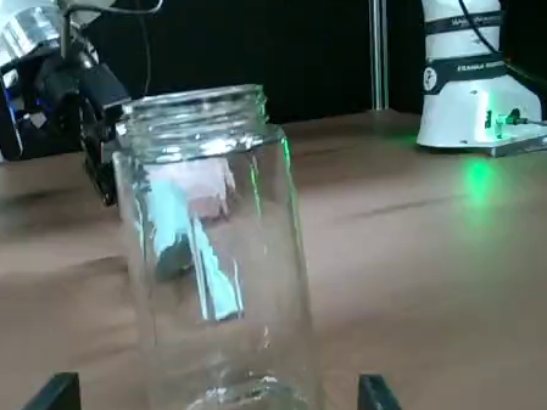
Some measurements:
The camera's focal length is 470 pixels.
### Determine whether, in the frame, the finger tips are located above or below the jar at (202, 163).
Below

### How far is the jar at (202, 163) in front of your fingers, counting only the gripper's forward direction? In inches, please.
0.7 inches

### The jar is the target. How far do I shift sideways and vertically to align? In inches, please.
Left 0.3 inches and up 2.8 inches

